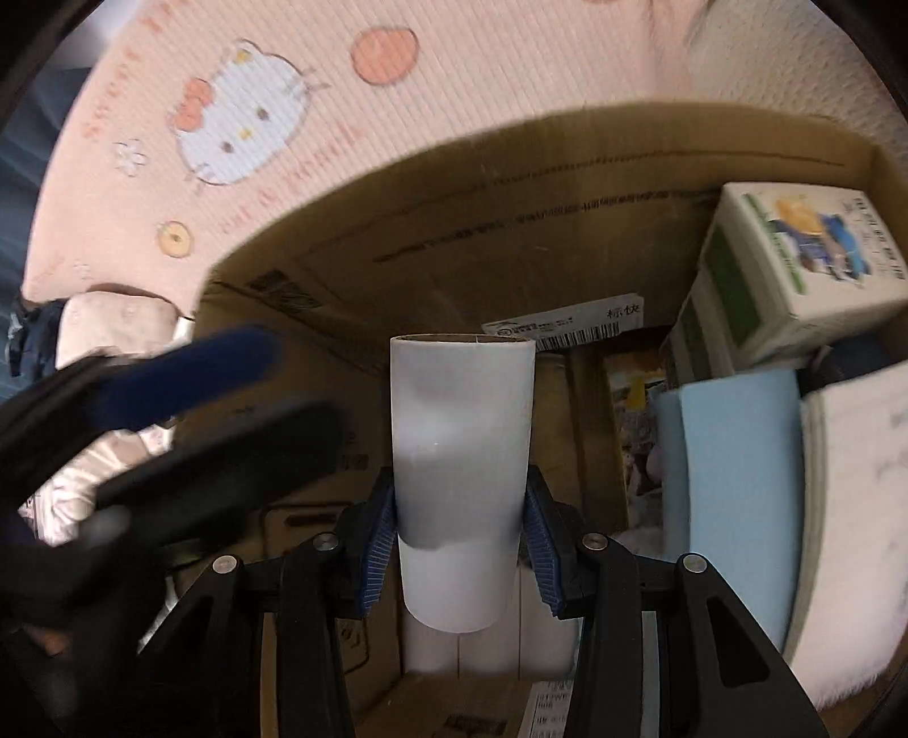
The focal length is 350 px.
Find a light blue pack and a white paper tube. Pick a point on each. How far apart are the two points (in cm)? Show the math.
Light blue pack: pixel (738, 483), depth ≈ 7.7 cm
White paper tube: pixel (461, 454), depth ≈ 8.9 cm
Difference in the image plane ≈ 8.5 cm
Depth difference = 8.9 − 7.7 = 1.2 cm
Straight-line distance = √(difference in the image plane² + depth difference²) = √(8.5² + 1.2²) = 8.6 cm
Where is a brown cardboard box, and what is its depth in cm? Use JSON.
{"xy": [454, 216], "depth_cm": 10.2}
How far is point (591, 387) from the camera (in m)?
0.222
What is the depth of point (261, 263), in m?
0.115
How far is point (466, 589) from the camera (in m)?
0.092
